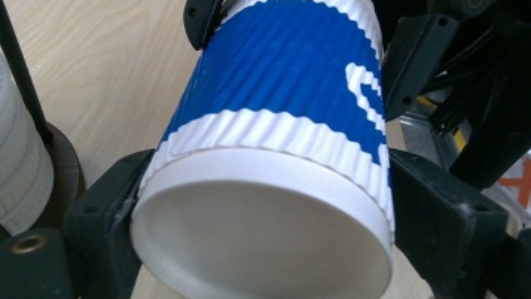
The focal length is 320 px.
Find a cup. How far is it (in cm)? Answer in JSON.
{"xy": [262, 223], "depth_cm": 6.7}
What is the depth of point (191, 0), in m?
0.108
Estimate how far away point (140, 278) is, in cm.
15.3
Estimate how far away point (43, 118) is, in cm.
16.5
